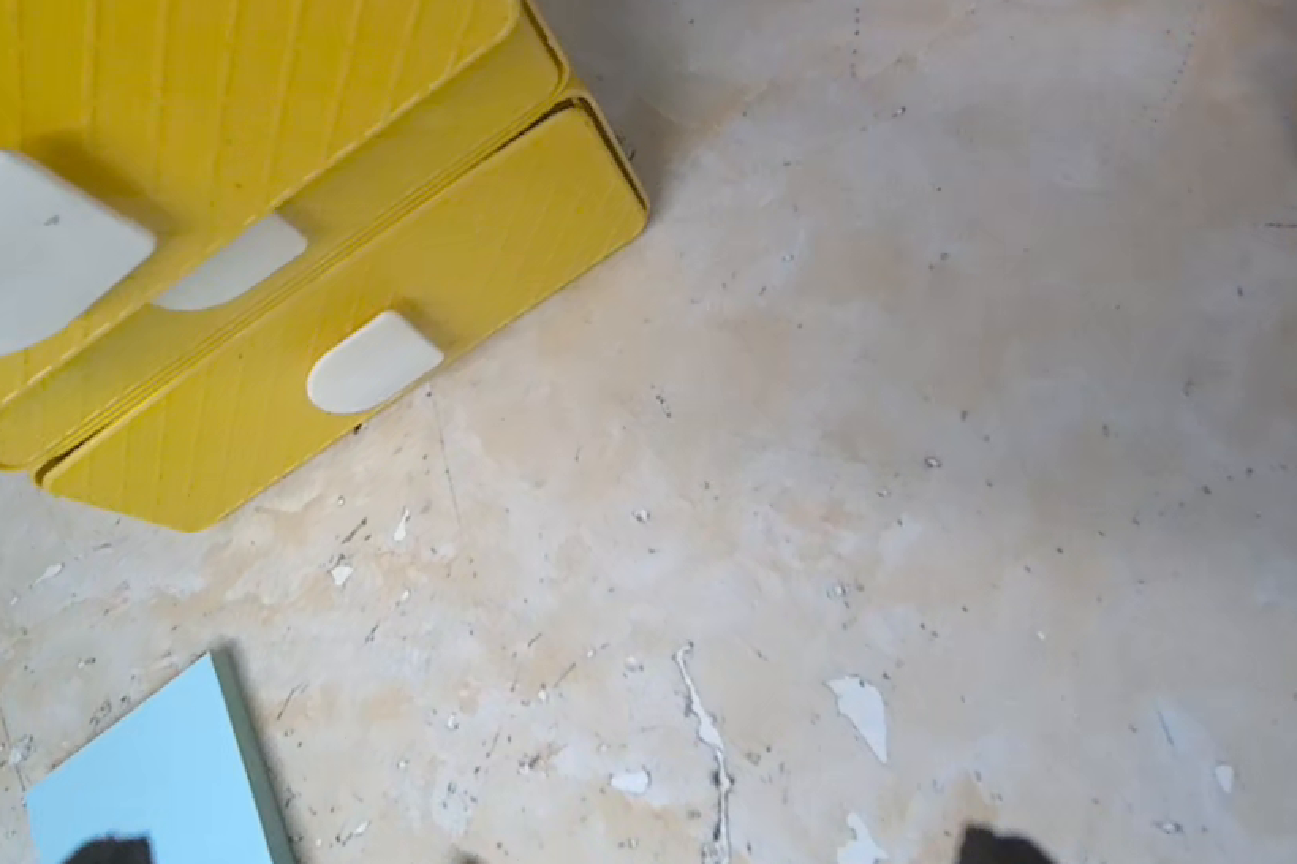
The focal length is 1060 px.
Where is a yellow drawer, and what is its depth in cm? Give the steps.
Pixel: (541, 212)
Opposite edges: (103, 507), (619, 157)
Size in pixels = sqrt((619 - 103)^2 + (507 - 157)^2) = 624 px
Real size ≈ 17.9 cm
Depth = focal length * real size / size in pixels = 1060 * 17.9 / 624 = 30.4 cm
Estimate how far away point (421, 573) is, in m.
0.33
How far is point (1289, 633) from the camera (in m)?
0.24
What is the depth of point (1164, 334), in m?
0.27
